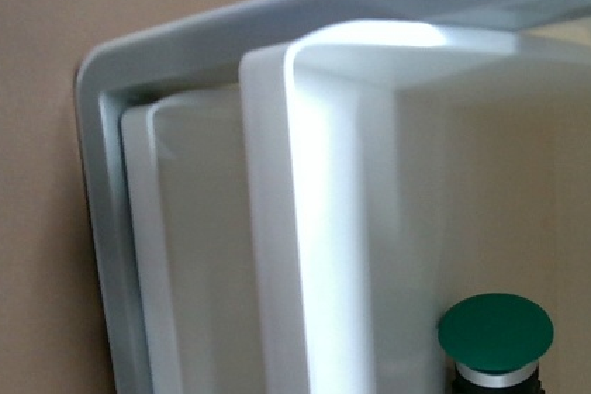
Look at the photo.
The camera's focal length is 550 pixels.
### The green button at <493, 332> — how wide is it in reality?
A: 2.3 cm
B: 3.9 cm
B

### Find the distance between the green button at <493, 332> and the camera.
A: 31.1 cm
B: 18.7 cm
C: 51.7 cm
D: 11.2 cm
B

